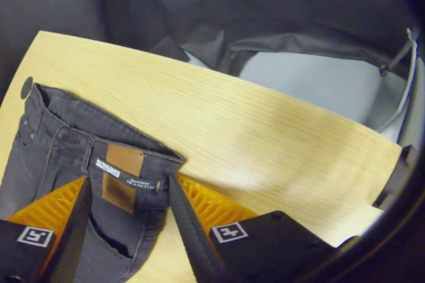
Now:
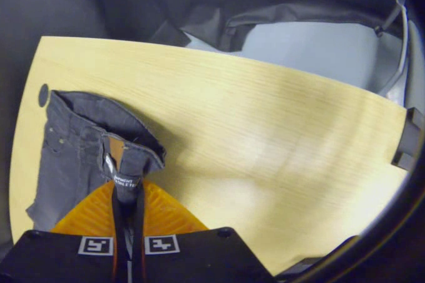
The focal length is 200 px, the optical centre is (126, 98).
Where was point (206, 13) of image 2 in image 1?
[210, 34]
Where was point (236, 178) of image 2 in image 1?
hidden
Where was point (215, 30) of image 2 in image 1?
[215, 53]
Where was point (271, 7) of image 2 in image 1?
[277, 36]
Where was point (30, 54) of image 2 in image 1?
[24, 46]
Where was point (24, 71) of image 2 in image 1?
[15, 62]
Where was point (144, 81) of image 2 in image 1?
[118, 86]
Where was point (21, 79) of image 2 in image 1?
[11, 69]
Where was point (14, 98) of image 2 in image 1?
[1, 87]
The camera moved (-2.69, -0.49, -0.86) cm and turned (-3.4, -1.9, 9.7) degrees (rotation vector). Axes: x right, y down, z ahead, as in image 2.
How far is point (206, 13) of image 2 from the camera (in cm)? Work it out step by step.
Same point in image 1: (210, 34)
Lens distortion: too large to triangulate
Depth ≈ 80.0 cm
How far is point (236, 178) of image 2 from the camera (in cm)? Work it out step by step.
Same point in image 1: hidden, so can't triangulate
Depth ≈ 14.4 cm
